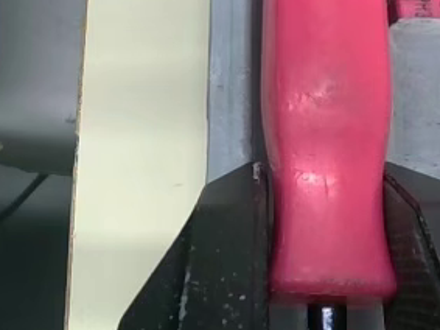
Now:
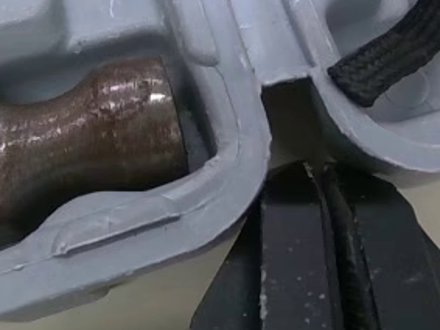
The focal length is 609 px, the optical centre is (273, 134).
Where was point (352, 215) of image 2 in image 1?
on the gripper
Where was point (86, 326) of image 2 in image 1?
out of view
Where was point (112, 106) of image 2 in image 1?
out of view
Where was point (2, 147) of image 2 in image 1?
out of view
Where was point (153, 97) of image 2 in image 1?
out of view
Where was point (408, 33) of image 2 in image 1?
out of view
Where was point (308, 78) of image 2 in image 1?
out of view
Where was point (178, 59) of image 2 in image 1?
out of view
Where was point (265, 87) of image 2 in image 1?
out of view
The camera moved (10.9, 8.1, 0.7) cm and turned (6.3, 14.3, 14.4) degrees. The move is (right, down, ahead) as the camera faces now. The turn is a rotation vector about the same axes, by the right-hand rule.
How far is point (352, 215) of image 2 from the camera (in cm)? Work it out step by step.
Match in image 1: it moves with the camera, so can't triangulate
Depth ≈ 8.2 cm
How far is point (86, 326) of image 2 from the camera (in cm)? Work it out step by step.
Match in image 1: out of view, so can't triangulate
Depth ≈ 9.2 cm
